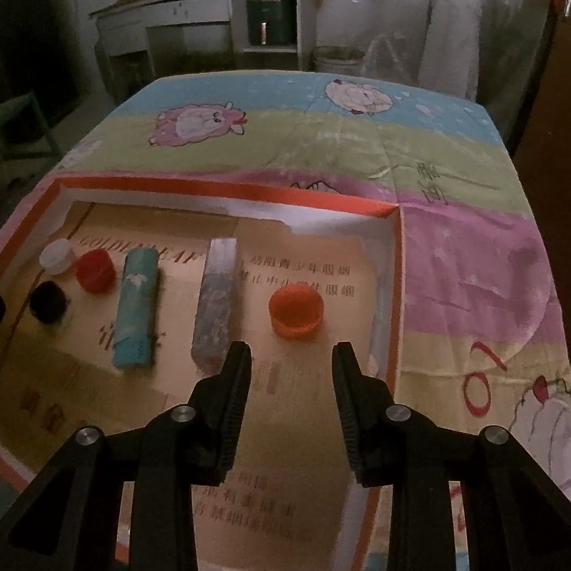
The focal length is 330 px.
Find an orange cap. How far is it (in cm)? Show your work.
Position in the image: (295, 306)
Edges: (296, 283), (296, 339)
Size in the image = 339 - 283 = 56 px
True size ≈ 3.2 cm
Distance from the camera = focal length · true size / size in the image = 330 · 3.2 / 56 = 18.9 cm
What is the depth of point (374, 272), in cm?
20.2
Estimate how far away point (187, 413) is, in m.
0.076
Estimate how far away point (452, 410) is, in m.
0.154
